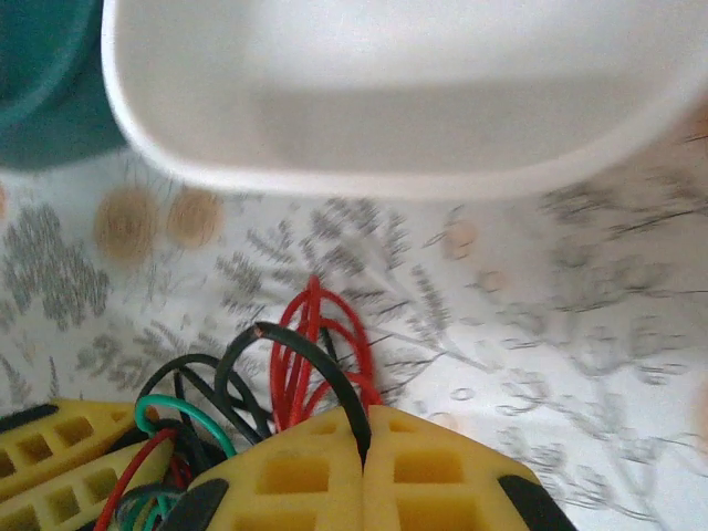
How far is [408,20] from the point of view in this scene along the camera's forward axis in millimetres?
163

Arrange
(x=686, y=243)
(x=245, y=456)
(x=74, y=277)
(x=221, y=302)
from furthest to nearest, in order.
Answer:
(x=74, y=277) > (x=221, y=302) > (x=686, y=243) > (x=245, y=456)

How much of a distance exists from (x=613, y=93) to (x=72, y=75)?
178mm

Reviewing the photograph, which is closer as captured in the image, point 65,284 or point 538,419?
point 538,419

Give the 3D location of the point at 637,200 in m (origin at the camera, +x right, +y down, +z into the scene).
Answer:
(0.090, -0.021, 0.138)

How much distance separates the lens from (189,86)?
0.15 m

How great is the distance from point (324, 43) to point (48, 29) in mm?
168

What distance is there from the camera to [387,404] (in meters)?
0.16

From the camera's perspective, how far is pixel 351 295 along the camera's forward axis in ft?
0.56

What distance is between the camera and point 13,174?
0.24 m

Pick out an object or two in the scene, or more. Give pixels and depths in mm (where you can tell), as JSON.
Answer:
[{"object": "black strand", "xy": [345, 393]}, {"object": "white oval plastic tub", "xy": [387, 100], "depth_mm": 165}]

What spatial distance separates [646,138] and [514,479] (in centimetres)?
12.5

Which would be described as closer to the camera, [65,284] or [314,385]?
[314,385]

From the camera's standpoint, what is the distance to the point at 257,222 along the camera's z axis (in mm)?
185

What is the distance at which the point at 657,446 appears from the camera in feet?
0.44

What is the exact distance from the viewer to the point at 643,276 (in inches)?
5.37

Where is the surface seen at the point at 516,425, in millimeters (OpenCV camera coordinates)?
(55, 55, 147)

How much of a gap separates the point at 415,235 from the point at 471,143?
0.127ft
